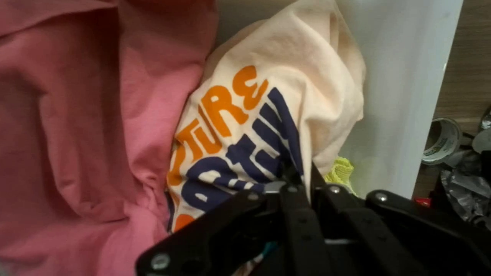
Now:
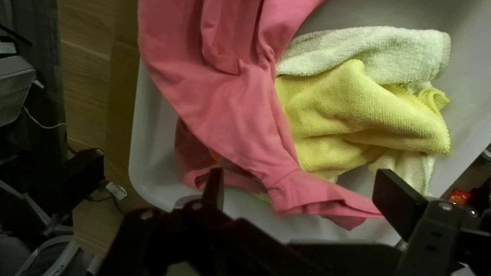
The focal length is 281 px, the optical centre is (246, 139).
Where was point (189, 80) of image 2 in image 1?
[57, 251]
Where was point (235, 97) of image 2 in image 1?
[119, 254]
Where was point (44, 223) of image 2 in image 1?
out of view
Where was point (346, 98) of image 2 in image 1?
hidden
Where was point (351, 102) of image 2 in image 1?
hidden
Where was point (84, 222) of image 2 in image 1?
out of view
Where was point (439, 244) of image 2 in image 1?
on the gripper
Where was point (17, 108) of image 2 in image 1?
out of view
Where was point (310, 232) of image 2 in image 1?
out of view
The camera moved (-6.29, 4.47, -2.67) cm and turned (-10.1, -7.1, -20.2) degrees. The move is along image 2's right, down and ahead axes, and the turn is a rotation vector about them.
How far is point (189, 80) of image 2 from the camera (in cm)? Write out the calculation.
Match in image 1: (57, 251)
Lens distortion: small
Corrected for the turn = (57, 251) rotated by (10.1, 7.1, 20.2) degrees = (93, 134)
Parallax in x = 93 − 189 = -96 px
Pixels from centre = 93 − 246 = -153 px
Depth = (focal length × move right − pixels from centre × move ahead) / parallax = (281 × (-6.29) − (-153) × (-2.67)) / (-96) = (-1767.49 − 408.51) / (-96) = -2176 / (-96) = 22.7 cm
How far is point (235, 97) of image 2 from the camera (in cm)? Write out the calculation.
Match in image 1: (119, 254)
Lens distortion: small
Corrected for the turn = (119, 254) rotated by (10.1, 7.1, 20.2) degrees = (142, 157)
Parallax in x = 142 − 235 = -93 px
Pixels from centre = 142 − 246 = -104 px
Depth = (focal length × move right − pixels from centre × move ahead) / parallax = (281 × (-6.29) − (-104) × (-2.67)) / (-93) = (-1767.49 − 277.68) / (-93) = -2045.17 / (-93) = 22.0 cm
